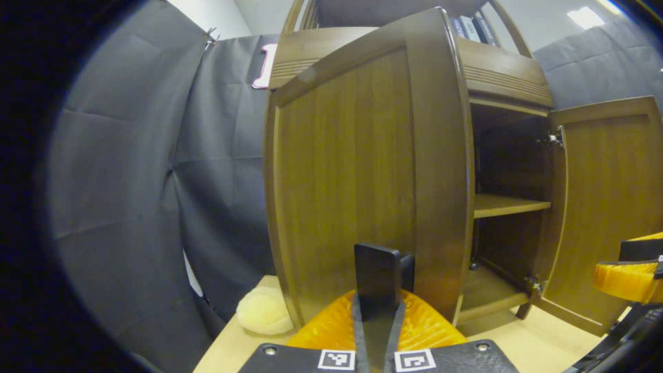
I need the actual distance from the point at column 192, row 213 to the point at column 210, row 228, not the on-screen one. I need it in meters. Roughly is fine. Close to 0.10 m.
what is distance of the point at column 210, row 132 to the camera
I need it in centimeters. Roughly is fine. The camera is 75 cm from the point at column 210, row 132.
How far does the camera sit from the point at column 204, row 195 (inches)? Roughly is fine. Looks like 29 in.
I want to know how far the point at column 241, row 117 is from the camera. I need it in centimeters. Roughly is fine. It's about 76 cm away.
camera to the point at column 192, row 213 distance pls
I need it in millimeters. About 737 mm.
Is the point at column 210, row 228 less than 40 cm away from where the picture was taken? No
